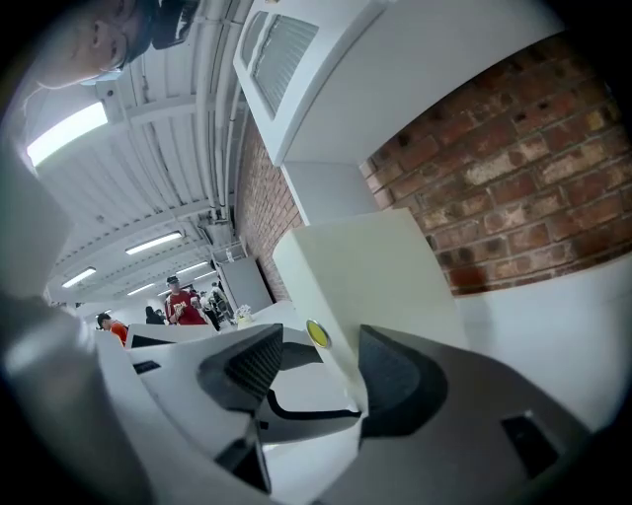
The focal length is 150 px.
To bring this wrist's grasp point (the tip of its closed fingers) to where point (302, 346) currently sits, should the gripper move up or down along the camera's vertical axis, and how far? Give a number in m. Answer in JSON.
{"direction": "down", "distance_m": 0.050}

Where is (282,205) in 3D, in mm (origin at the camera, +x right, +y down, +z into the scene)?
(-242, -323, 994)

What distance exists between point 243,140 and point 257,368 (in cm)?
192.7

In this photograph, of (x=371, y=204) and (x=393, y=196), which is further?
(x=393, y=196)

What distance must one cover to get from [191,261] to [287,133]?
5052 millimetres

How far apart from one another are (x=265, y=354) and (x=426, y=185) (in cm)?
45.6

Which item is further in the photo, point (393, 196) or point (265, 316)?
point (265, 316)

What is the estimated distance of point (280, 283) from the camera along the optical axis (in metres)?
1.64

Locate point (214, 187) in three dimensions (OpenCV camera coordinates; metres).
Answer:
(-1.614, -1.009, 1.962)

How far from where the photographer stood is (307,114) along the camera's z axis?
17.2 centimetres

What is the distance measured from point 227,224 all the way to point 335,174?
348.2 cm

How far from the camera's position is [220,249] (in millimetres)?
2501

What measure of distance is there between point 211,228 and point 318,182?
371.8 centimetres

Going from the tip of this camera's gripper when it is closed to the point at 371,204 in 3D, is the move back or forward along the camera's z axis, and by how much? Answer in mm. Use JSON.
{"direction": "forward", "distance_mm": 253}

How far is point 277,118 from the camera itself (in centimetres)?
19.9

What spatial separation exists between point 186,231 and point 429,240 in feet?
14.38

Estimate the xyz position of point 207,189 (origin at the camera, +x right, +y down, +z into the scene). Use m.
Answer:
(-1.532, -0.870, 1.717)

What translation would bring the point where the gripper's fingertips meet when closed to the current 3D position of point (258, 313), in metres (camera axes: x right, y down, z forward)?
(-0.640, 0.609, 1.384)

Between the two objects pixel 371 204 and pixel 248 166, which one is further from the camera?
pixel 248 166

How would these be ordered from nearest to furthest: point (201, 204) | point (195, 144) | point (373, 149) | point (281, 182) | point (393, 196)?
1. point (373, 149)
2. point (393, 196)
3. point (281, 182)
4. point (195, 144)
5. point (201, 204)

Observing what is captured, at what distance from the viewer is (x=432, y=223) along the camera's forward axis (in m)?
0.34

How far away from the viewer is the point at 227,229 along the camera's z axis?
11.272ft

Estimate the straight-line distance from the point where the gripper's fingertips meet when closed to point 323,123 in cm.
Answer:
27.9

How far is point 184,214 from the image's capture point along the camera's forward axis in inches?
86.15

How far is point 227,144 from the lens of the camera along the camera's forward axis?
4.008 ft

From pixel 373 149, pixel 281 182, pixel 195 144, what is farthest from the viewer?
pixel 195 144

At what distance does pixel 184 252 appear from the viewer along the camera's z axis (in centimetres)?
326.8
